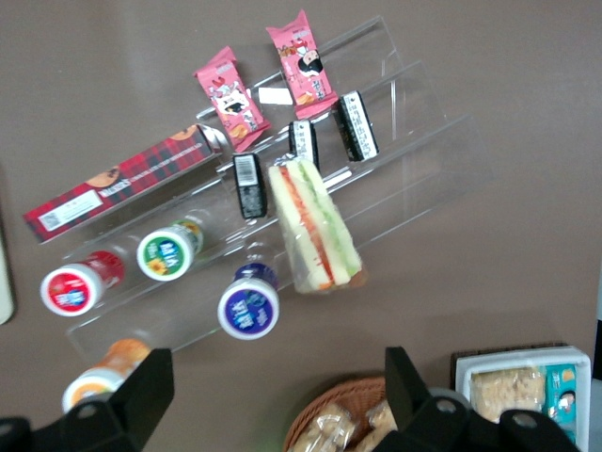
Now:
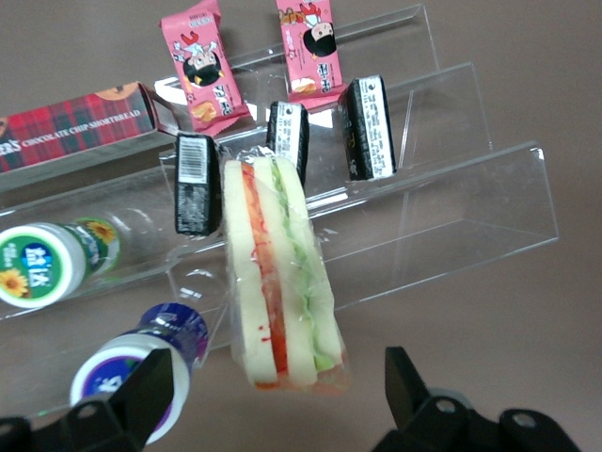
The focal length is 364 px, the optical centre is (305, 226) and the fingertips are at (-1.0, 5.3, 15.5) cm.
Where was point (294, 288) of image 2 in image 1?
[328, 236]
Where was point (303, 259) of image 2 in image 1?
[330, 219]
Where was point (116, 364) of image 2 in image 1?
[239, 295]
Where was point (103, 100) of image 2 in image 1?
[176, 140]
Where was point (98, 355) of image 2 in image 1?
[227, 292]
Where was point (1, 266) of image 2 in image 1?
[148, 258]
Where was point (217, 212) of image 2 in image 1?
[265, 201]
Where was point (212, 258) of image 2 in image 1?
[265, 232]
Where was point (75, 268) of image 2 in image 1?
[190, 251]
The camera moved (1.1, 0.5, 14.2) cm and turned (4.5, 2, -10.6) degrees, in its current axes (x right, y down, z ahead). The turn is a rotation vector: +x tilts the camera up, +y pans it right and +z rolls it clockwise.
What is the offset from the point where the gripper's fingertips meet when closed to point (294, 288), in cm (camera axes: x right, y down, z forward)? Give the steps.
Match in image 1: (328, 236)
Lens distortion: small
Corrected for the turn = (328, 236) rotated by (-4.5, -2, 10.6) degrees = (311, 267)
Shift in y = 267 − 288 = -21 px
Pixels from centre = 267 − 226 = 41 px
Depth = (focal length × move down − pixels from centre × move ahead) / shift = (364 × 0.5 − 41 × 14.2) / (-21) = (182 − 582.2) / (-21) = -400.2 / (-21) = 19.1 cm
Right of the camera = (x − centre x) × depth / focal length = (294 − 305) × 19.1 / 364 = -0.6 cm
Down from the camera = (y − centre y) × depth / focal length = (288 − 226) × 19.1 / 364 = 3.3 cm
From the fingertips = (right, down, depth) − fingertips = (-0.6, 3.3, 19.1) − (-1.0, 5.3, 15.5) = (0.4, -2.0, 3.6) cm
Would closing now pinch that exact spot? no
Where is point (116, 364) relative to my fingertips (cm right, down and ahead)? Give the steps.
Match in image 1: (239, 295)
Lens distortion: small
Corrected for the turn = (239, 295) rotated by (-4.5, -2, 10.6) degrees = (210, 311)
Shift in x = 210 − 116 = 94 px
Pixels from centre = 210 − 305 = -95 px
Depth = (focal length × move right − pixels from centre × move ahead) / shift = (364 × 1.1 − (-95) × 14.2) / 94 = (400.4 − (-1349)) / 94 = 1749.4 / 94 = 18.6 cm
Right of the camera ≈ -9.8 cm
Down from the camera ≈ 7.2 cm
From the fingertips = (right, down, depth) − fingertips = (-9.8, 7.2, 18.6) − (-1.0, 5.3, 15.5) = (-8.8, 1.9, 3.1) cm
Would closing now pinch that exact spot? no
